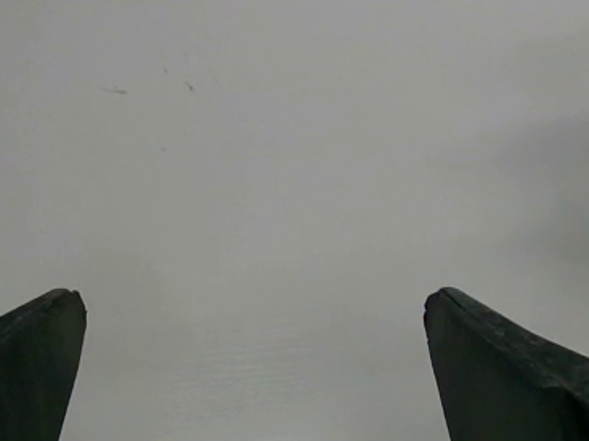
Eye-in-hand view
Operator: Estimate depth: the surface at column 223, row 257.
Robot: 38.5 cm
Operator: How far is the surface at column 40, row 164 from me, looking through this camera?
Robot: 42.6 cm
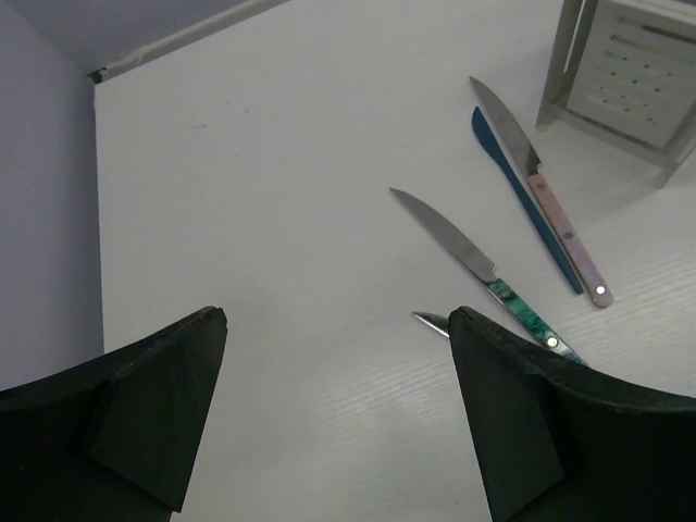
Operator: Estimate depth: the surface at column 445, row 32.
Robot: 42.2 cm
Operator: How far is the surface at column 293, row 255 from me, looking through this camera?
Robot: 37.3 cm
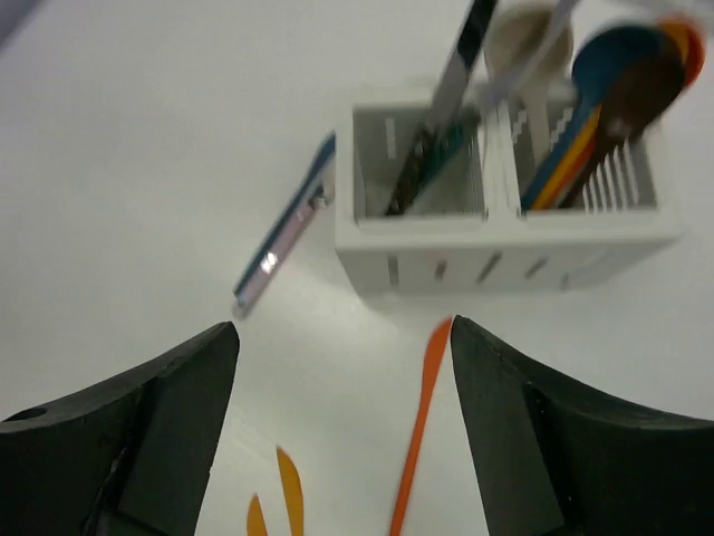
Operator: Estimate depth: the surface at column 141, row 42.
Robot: 46.5 cm
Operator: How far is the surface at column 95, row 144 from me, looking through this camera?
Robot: 43.9 cm
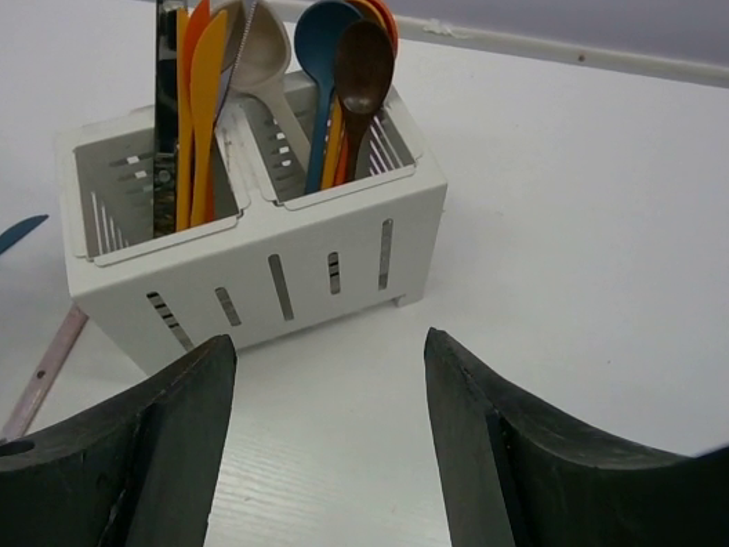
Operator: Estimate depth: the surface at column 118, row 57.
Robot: 50.9 cm
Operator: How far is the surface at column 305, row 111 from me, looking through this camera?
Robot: 31.9 cm
